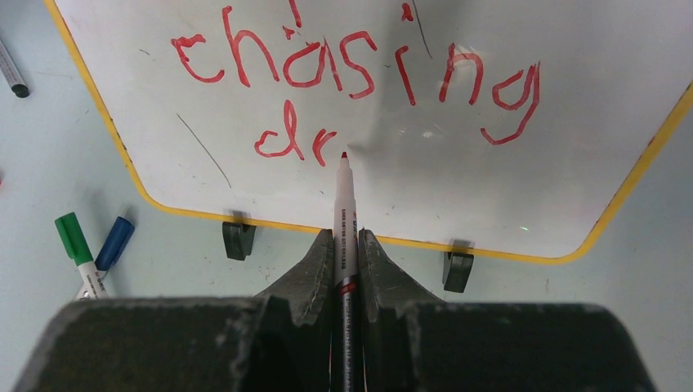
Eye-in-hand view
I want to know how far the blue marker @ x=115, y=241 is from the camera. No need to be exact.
About 0.27m from the camera.
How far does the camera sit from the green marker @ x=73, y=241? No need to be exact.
Looks like 0.26m.
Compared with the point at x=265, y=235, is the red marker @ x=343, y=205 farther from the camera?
No.
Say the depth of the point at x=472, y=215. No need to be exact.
It's 0.21m away.
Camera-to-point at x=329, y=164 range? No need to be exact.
That's 0.21m.
